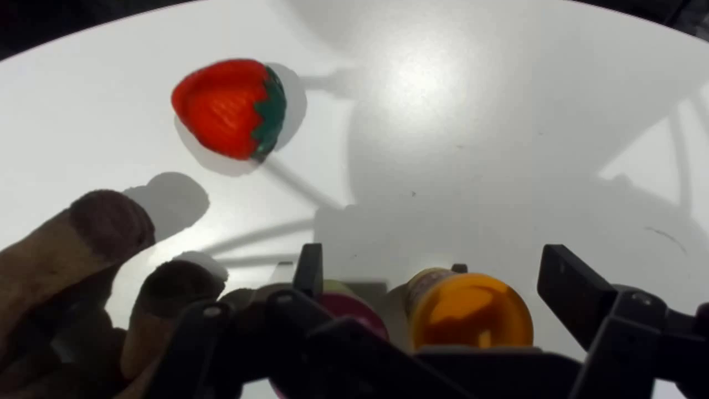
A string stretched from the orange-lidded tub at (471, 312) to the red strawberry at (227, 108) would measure 13 centimetres.
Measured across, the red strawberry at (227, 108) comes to 5 centimetres.
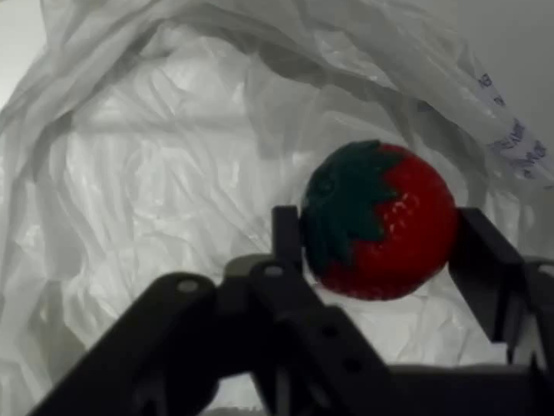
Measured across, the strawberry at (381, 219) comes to 4 centimetres.
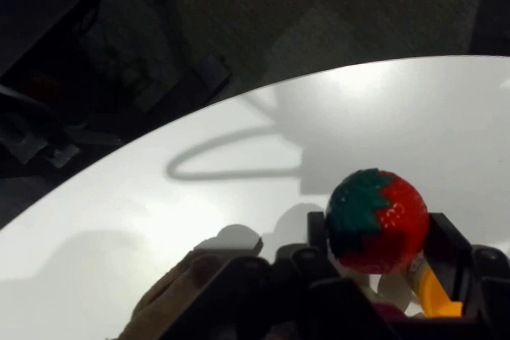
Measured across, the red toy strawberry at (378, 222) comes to 4 centimetres.
